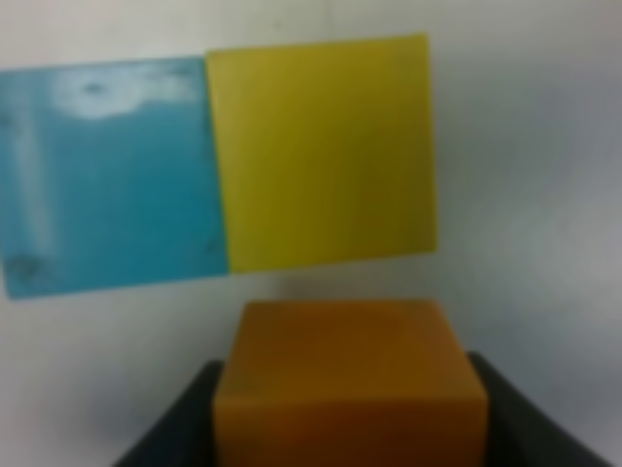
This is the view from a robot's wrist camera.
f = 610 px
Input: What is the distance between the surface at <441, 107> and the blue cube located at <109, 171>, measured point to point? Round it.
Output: 0.08 m or so.
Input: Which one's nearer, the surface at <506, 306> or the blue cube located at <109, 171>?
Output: It's the blue cube located at <109, 171>.
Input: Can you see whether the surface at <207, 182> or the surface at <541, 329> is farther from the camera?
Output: The surface at <541, 329> is deeper.
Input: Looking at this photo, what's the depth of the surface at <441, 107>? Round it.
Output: Somewhere near 0.16 m.
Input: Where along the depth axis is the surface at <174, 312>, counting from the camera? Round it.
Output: The depth is 0.15 m.
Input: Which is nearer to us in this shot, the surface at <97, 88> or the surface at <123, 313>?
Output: The closer one is the surface at <97, 88>.
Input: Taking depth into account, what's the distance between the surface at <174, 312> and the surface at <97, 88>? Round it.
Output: Estimated: 0.06 m.
